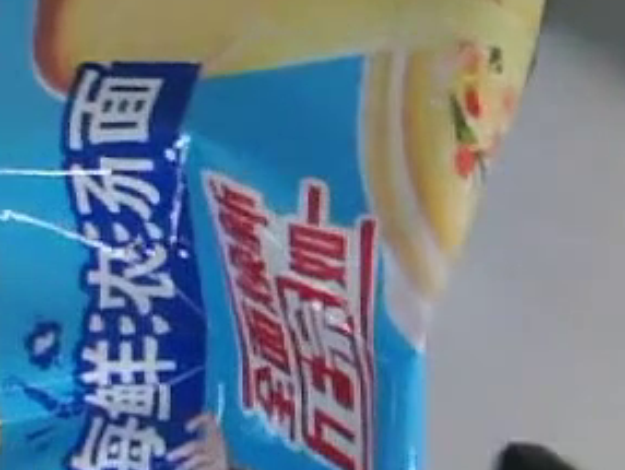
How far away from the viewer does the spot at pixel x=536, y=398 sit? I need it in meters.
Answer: 0.224 m.
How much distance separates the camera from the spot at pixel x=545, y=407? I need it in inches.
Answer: 8.8 in.
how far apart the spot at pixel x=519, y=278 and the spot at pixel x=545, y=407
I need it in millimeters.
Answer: 26 mm.
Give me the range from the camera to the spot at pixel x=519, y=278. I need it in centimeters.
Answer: 22.3 cm.
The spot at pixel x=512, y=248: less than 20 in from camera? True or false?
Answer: True.
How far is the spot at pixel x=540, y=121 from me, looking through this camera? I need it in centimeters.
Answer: 22.1 cm.
